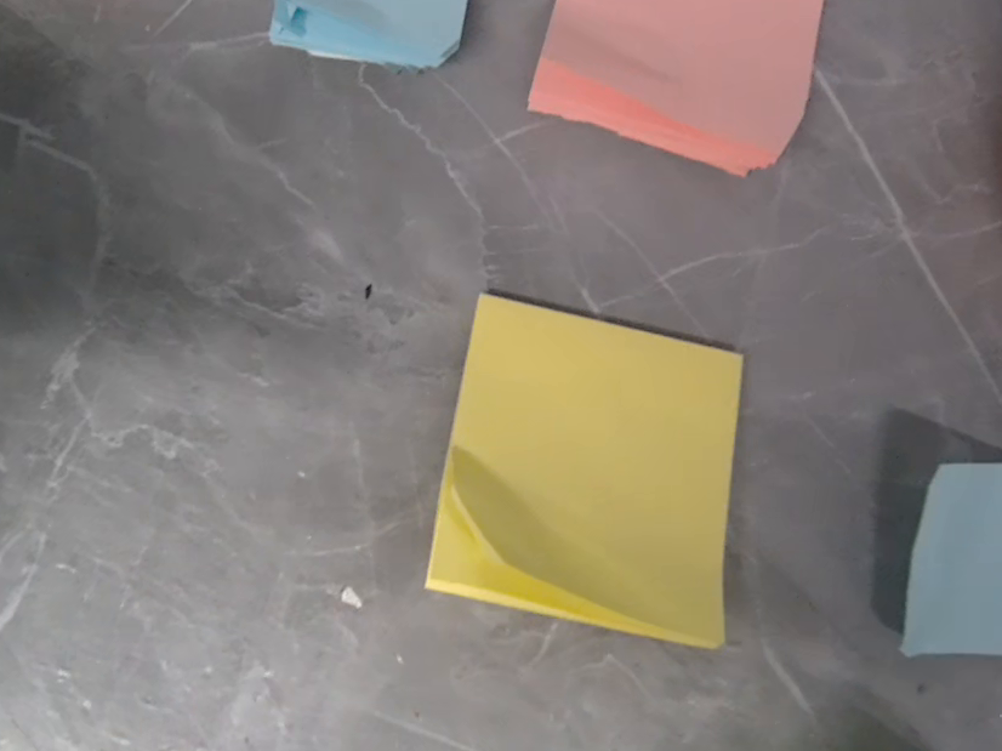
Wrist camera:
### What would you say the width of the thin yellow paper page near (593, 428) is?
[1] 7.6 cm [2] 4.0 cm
[1]

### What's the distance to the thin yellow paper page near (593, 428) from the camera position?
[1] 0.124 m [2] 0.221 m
[2]

